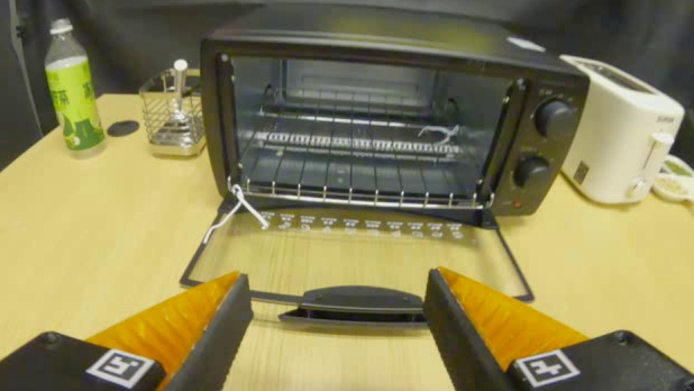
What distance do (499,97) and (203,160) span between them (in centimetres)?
35.6

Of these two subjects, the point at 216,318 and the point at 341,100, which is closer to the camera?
the point at 216,318

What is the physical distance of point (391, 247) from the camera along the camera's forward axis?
13.50 inches

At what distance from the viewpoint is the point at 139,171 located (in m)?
0.398

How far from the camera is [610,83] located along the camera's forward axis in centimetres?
33.7

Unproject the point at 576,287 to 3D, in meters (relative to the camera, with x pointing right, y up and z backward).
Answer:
(0.228, -0.117, -0.298)

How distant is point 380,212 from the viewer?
1.260 feet

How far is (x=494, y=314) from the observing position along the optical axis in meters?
0.112

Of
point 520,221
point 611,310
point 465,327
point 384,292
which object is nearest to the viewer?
point 465,327

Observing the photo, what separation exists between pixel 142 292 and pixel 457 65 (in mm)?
335

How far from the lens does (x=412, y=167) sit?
39.8 centimetres

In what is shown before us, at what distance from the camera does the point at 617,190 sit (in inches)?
14.94

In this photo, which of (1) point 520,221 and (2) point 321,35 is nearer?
(2) point 321,35

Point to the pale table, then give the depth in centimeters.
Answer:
(62, 256), 26.5 centimeters

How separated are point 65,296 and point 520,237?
45.2cm

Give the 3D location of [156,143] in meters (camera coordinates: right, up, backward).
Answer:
(-0.246, 0.069, -0.416)

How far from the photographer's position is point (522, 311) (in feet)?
0.361

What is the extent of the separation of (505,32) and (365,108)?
228mm
